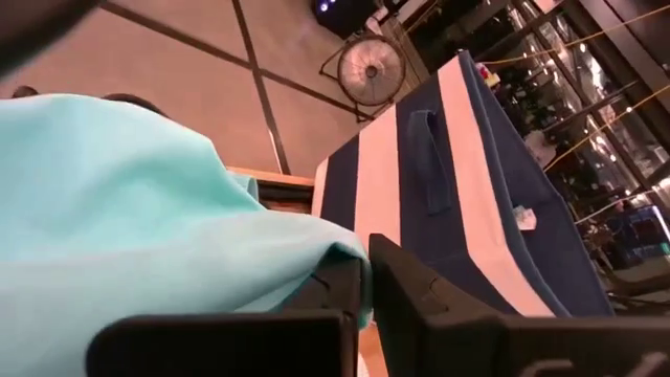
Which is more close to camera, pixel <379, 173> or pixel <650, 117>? Pixel <379, 173>
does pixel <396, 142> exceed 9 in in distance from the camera Yes
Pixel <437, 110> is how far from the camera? About 14.6 in
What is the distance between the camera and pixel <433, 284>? About 2.8 in
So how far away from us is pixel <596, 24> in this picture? About 160.2 in
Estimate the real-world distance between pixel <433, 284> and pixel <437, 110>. About 13.0 in
